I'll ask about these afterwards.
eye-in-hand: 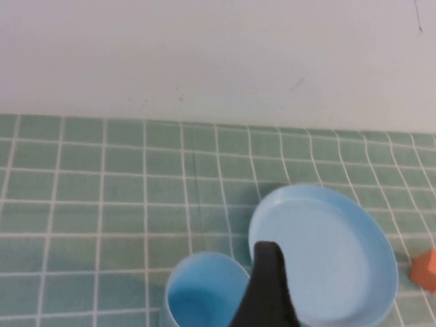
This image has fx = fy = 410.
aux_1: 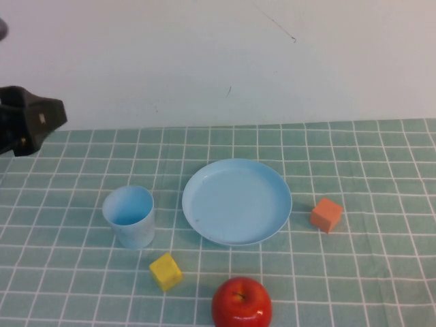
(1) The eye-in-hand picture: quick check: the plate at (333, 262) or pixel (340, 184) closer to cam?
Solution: the plate at (333, 262)
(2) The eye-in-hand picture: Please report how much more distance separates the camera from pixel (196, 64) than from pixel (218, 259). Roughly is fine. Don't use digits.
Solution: thirteen centimetres
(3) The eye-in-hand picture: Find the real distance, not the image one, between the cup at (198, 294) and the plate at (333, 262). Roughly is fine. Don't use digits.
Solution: eighteen centimetres
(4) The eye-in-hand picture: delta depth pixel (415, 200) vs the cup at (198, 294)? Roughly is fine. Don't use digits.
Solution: twenty centimetres
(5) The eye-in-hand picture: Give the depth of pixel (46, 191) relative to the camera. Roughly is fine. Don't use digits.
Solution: forty-five centimetres
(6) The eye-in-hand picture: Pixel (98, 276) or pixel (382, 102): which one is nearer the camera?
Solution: pixel (98, 276)
